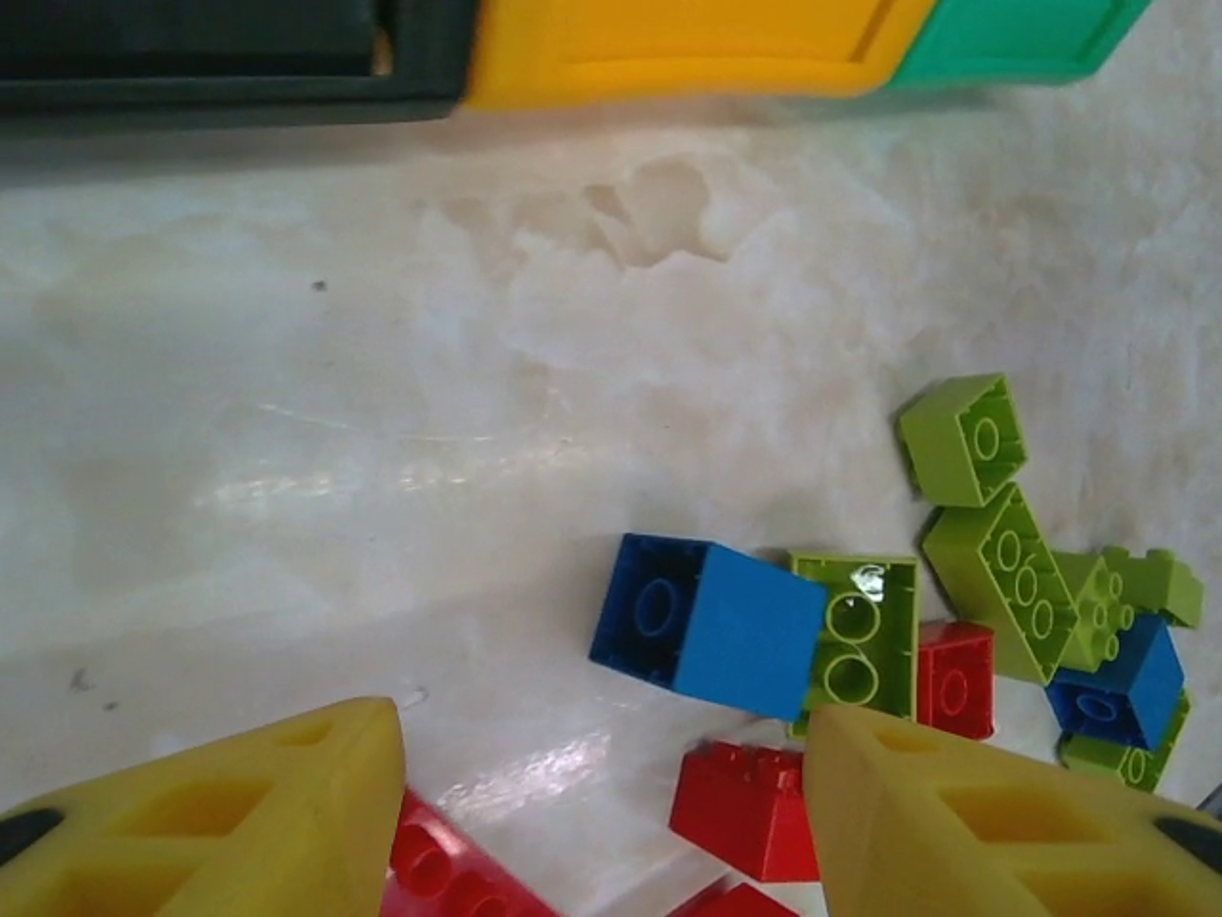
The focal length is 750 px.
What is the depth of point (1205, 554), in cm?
38.1
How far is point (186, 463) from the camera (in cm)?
13.1
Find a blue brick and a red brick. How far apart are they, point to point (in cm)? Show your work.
Blue brick: pixel (707, 621), depth ≈ 15.6 cm
Red brick: pixel (749, 807), depth ≈ 17.1 cm
Gap across the image ≈ 4.7 cm
Depth gap = 17.1 − 15.6 = 1.5 cm
Distance = √(gap across the image² + depth gap²) = √(4.7² + 1.5²) = 4.9 cm
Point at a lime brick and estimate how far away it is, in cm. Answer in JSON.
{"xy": [856, 627], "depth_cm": 19.5}
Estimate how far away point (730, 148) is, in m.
0.20
